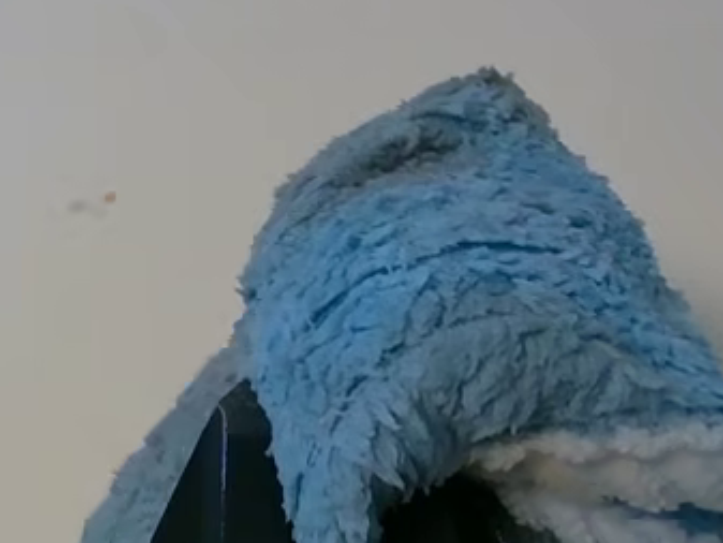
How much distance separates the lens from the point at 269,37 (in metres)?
0.390

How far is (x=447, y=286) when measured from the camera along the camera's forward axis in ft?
0.332

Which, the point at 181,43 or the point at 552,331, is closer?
the point at 552,331

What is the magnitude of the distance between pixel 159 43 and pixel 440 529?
1.194 feet

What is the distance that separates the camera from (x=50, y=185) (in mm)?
378

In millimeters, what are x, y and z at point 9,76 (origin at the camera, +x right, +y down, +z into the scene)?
(-184, -103, 432)

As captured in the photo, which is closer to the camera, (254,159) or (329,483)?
(329,483)

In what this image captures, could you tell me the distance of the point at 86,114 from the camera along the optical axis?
0.398 metres

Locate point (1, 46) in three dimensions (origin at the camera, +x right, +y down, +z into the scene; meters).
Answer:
(-0.196, -0.123, 0.448)

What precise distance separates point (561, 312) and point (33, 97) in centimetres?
38.0

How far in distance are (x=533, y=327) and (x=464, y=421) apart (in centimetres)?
1.3

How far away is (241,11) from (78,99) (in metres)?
0.089

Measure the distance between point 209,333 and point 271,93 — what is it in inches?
4.63

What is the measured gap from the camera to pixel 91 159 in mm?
380

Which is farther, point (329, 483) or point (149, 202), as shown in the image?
point (149, 202)

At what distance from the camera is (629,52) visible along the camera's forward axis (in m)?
0.329

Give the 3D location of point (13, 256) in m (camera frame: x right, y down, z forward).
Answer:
(-0.154, -0.007, 0.360)

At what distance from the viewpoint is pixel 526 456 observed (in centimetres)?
10.1

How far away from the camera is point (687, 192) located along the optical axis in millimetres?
291

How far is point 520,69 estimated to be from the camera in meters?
0.339

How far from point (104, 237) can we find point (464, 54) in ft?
0.539
